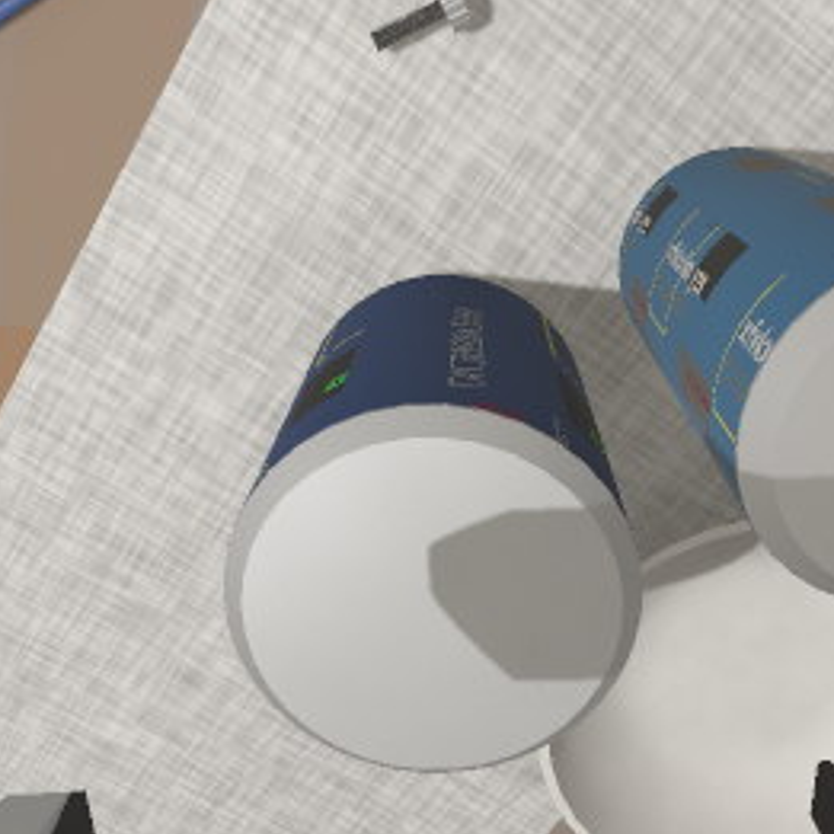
Question: Is 10 centimeters more than the distance from the fingertips to the spot at pixel (x=675, y=231)? (Y/N)
Answer: N

Question: Which is closer to the gripper's jaws: the bowl at (x=762, y=717), or the can at (x=436, y=538)?
Answer: the can

Question: How far forward until the jaws are level with the bolt at (x=429, y=14) in cm? Round it.
Answer: 17 centimeters

Question: how far to strafe and how far to raise or lower to aim at the bolt at (x=429, y=14)
[cm] Round it.
Answer: left 0 centimeters, up 8 centimeters

